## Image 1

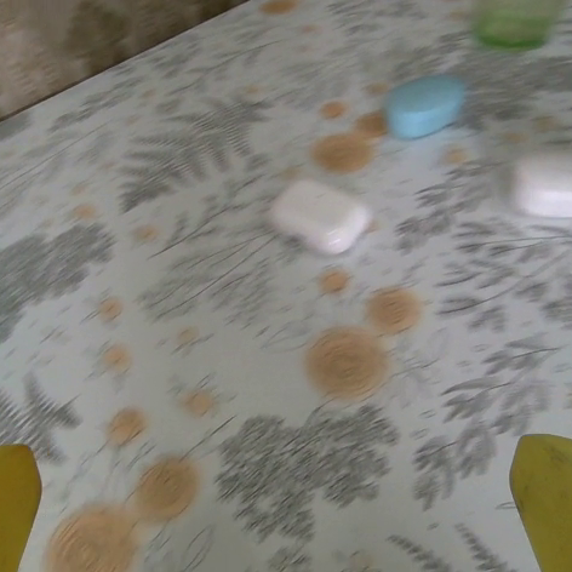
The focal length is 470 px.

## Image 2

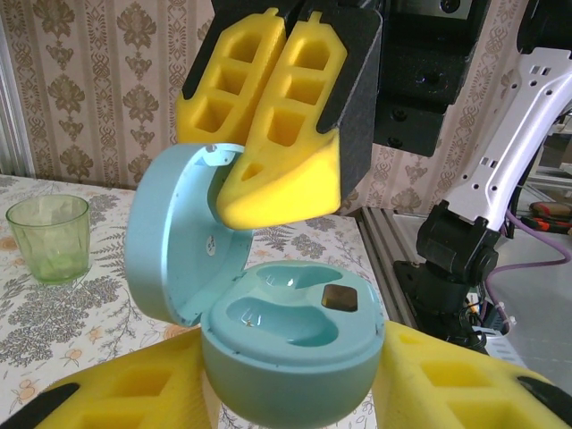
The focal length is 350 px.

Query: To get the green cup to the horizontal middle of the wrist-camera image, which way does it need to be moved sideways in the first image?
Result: left
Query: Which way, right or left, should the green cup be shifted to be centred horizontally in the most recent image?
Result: right
